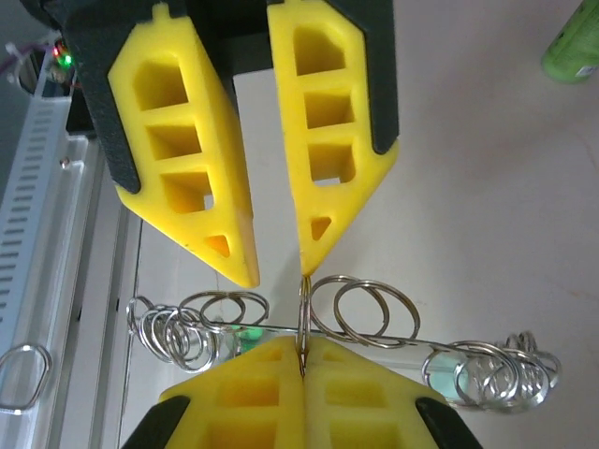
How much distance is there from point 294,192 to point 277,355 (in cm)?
3.7

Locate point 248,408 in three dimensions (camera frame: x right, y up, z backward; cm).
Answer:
(-0.8, -3.0, -6.0)

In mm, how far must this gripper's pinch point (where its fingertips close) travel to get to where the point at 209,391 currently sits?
33

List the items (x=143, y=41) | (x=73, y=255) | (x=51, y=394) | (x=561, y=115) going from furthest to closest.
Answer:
1. (x=561, y=115)
2. (x=73, y=255)
3. (x=51, y=394)
4. (x=143, y=41)

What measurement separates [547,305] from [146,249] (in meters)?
0.327

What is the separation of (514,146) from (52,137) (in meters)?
0.444

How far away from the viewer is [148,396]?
26.5cm

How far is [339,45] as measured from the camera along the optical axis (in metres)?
0.078

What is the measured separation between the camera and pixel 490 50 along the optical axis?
0.391m

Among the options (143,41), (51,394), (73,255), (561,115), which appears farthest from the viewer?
(561,115)

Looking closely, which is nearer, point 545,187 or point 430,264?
point 430,264

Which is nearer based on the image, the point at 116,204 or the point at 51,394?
the point at 51,394

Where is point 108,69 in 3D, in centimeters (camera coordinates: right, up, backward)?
(-4.0, 3.3, -7.7)

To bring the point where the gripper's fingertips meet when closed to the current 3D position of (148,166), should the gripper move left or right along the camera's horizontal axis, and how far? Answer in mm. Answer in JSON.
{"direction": "left", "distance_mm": 35}

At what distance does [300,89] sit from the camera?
3.05 inches

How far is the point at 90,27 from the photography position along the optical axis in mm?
75

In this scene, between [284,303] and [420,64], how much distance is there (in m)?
0.287

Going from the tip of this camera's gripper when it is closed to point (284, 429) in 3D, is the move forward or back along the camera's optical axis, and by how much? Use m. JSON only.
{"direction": "back", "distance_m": 0.039}

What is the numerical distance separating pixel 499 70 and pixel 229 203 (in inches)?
15.88

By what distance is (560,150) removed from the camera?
33.9cm

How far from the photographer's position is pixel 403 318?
282 mm

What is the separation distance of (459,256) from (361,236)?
81mm

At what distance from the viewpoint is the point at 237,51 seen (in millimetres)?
117

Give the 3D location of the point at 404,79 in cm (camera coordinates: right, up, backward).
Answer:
(11.0, 14.9, -37.7)

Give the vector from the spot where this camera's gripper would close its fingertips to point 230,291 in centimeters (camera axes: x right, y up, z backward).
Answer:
(-5.5, -2.0, -20.1)

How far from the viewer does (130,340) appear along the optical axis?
11.06 inches

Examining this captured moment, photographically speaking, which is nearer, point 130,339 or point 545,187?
point 130,339
